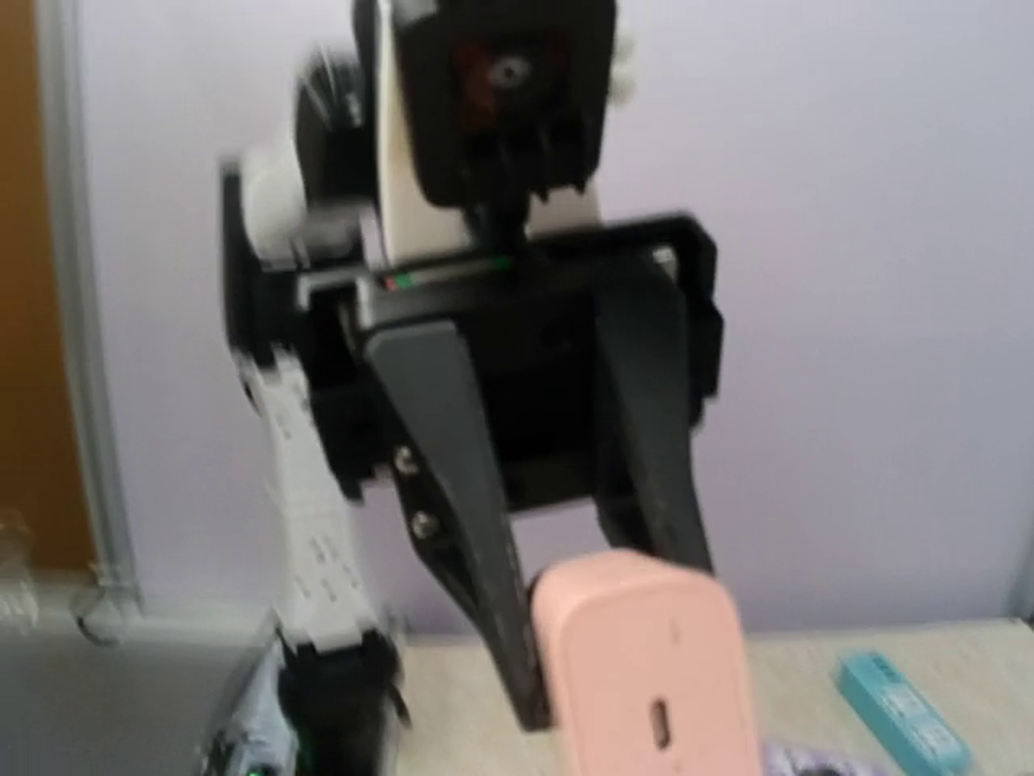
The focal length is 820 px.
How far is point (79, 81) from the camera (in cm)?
64.8
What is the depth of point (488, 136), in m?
0.141
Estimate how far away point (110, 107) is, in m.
0.658
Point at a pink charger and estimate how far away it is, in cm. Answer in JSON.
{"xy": [640, 634], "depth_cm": 10.9}
